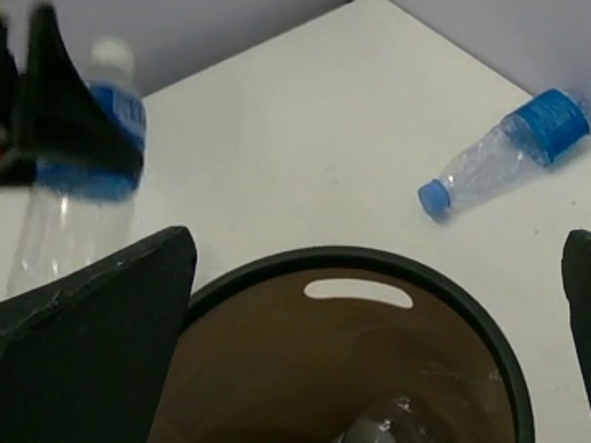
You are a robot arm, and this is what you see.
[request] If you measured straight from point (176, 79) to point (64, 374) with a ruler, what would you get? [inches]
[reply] Somewhere around 35.0 in.
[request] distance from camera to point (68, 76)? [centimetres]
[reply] It's about 41.9 cm away.
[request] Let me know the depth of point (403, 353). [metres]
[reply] Somewhere near 0.376 m.
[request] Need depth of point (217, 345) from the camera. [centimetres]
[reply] 36.5 cm.
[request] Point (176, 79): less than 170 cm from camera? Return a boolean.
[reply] True
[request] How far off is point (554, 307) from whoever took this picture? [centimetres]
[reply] Around 56.8 cm.
